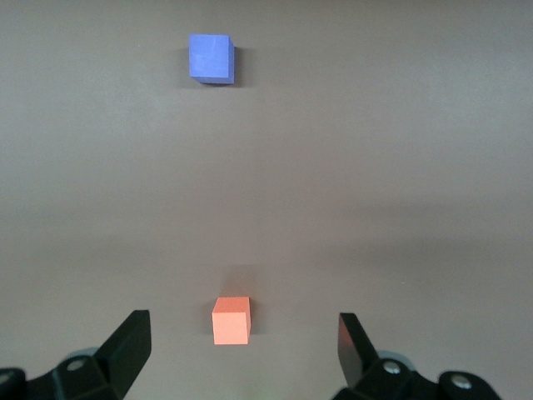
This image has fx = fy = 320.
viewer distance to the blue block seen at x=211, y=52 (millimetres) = 479
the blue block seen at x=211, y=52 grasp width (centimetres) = 6.7
